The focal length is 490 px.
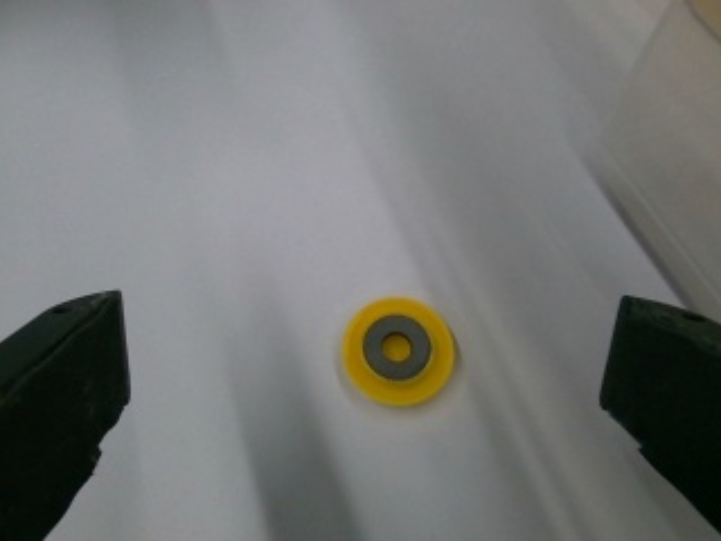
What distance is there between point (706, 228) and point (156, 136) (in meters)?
0.178

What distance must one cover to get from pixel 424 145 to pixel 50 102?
0.143 metres

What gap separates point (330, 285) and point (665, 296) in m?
0.093

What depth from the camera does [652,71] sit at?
0.175m

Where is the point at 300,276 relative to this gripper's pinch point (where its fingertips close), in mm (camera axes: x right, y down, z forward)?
(-16, -7, 34)

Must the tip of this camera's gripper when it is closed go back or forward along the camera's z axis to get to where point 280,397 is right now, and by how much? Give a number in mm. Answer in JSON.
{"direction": "forward", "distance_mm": 20}

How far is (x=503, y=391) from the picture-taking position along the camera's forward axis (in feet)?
0.436

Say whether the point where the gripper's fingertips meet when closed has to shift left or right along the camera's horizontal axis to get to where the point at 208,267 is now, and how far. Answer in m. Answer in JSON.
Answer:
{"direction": "left", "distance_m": 0.046}

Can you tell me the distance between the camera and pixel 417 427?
0.129 m

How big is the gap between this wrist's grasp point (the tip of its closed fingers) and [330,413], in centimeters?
3.6

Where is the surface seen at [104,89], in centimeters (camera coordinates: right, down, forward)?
(-9.9, -7.0, 18.0)

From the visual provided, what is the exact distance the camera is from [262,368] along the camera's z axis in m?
0.136

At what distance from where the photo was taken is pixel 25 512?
0.191ft

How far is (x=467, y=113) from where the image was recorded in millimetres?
170

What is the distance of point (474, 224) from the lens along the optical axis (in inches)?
6.02

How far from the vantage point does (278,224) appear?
154 millimetres

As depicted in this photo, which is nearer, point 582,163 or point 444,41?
point 582,163

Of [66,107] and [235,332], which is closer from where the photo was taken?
[235,332]

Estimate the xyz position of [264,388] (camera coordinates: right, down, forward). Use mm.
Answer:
(-27, 33, 134)

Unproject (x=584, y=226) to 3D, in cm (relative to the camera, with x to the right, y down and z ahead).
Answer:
(6.6, -1.3, 15.2)

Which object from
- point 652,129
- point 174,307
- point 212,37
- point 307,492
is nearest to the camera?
point 307,492

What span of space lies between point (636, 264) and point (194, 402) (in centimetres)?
13.1

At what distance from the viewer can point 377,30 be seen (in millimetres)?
187

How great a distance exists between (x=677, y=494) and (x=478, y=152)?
0.107 meters

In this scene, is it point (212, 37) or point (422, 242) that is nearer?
point (422, 242)

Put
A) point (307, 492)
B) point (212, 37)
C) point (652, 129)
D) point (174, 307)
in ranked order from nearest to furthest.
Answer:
point (307, 492), point (174, 307), point (652, 129), point (212, 37)

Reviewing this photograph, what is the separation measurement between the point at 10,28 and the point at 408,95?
17.4 centimetres
